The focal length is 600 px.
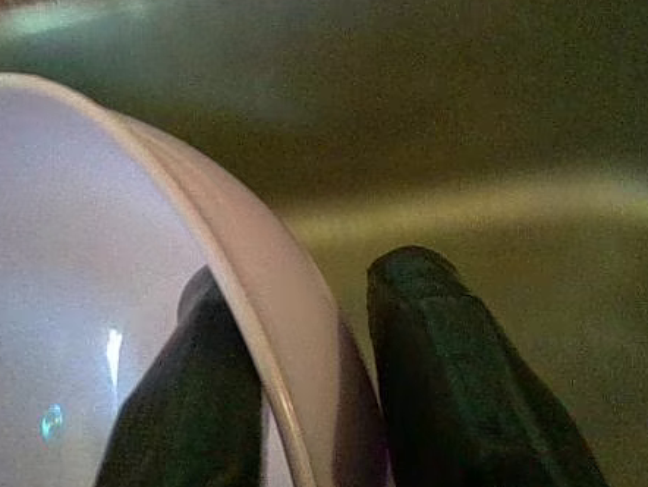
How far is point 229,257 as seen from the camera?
0.220 feet

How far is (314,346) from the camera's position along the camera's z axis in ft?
0.240

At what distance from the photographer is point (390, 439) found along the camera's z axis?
0.075m

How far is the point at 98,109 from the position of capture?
79 mm

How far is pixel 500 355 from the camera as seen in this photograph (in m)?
0.066

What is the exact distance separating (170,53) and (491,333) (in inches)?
7.51

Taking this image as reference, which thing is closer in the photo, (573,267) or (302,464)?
(302,464)

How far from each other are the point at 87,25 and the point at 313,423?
200 millimetres

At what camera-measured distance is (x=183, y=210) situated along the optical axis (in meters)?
0.068

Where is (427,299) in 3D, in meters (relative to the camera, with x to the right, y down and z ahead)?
(0.012, 0.007, 0.074)

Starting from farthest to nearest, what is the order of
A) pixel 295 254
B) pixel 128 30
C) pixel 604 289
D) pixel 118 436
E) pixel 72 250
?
pixel 604 289
pixel 128 30
pixel 72 250
pixel 295 254
pixel 118 436

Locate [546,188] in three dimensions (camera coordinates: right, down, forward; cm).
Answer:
(10.3, -2.6, 28.4)

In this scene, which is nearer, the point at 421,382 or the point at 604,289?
the point at 421,382

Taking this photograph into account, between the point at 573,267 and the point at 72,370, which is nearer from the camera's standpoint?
the point at 72,370

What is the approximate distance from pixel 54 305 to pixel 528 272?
0.216 m

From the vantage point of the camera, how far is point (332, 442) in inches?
2.70

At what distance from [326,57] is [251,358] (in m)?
0.182

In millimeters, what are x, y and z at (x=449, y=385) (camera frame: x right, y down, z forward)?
(13, 15, 63)

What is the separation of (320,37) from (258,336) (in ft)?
0.586

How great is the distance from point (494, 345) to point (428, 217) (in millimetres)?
225

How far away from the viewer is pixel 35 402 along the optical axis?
0.494ft

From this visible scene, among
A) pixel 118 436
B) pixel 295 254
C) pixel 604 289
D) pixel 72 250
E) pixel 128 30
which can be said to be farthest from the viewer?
pixel 604 289

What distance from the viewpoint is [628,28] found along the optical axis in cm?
22.3
